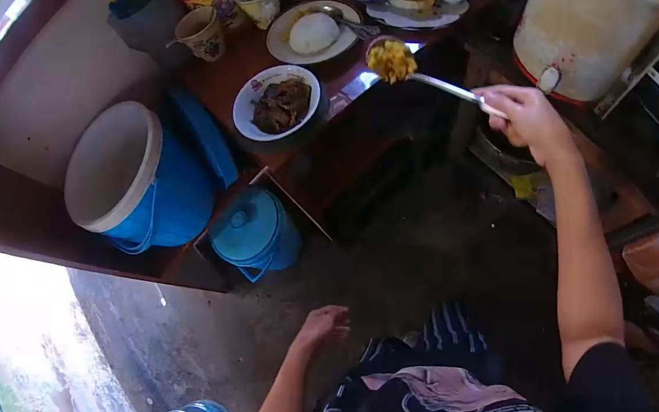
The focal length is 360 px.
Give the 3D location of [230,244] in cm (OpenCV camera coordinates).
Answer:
(-32.6, 11.6, 114.2)

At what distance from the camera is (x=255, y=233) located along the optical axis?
1.131 m

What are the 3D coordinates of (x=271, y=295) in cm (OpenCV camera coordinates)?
(-24.3, 36.3, 144.3)

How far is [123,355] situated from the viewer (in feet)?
4.577

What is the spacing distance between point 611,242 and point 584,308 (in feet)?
2.089

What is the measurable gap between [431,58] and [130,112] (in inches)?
27.31

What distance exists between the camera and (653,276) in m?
0.590

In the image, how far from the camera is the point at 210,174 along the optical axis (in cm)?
99.4

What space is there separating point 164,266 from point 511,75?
3.588 feet

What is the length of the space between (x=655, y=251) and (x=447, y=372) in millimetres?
648

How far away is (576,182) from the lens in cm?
30.2

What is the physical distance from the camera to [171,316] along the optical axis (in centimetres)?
149.4

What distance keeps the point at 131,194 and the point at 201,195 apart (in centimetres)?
30.9

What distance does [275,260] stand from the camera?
3.936 ft

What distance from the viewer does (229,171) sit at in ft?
2.874

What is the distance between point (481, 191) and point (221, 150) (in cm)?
90.1

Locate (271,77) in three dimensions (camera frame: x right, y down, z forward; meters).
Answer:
(-0.113, -0.245, 0.648)

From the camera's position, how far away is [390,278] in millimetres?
1287
